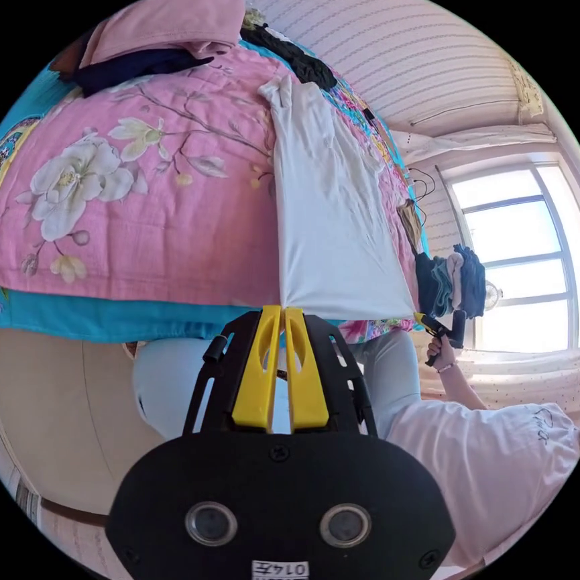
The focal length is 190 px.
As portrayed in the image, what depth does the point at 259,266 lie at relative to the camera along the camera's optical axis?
0.276m

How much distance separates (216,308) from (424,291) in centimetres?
103.6

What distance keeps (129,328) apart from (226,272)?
0.163 meters

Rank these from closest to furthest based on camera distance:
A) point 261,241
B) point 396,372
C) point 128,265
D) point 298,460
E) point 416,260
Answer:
point 298,460 → point 128,265 → point 261,241 → point 396,372 → point 416,260

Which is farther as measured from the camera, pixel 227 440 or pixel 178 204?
pixel 178 204

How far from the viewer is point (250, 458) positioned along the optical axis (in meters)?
0.040

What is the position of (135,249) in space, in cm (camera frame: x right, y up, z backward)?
(-17.3, 4.9, -16.9)

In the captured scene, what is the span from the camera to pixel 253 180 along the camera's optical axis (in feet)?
0.916

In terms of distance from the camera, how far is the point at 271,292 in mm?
289

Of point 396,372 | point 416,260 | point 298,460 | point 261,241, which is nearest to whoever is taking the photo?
point 298,460

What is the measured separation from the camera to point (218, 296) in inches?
9.61

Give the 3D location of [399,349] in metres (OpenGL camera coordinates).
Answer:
(0.436, -0.226, -0.653)

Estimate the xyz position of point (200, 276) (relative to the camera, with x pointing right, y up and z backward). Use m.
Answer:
(-0.112, 0.018, -0.223)

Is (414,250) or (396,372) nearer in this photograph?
(396,372)

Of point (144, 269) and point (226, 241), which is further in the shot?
point (226, 241)

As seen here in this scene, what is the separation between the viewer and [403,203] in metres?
0.974

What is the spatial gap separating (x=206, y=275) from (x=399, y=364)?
69.0cm

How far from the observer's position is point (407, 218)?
0.918 m

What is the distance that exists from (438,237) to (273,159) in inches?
93.54

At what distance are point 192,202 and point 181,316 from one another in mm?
152

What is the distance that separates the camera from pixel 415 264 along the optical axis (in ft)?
3.060

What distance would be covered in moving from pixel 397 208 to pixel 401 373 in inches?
32.18

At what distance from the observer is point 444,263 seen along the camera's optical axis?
32.78 inches
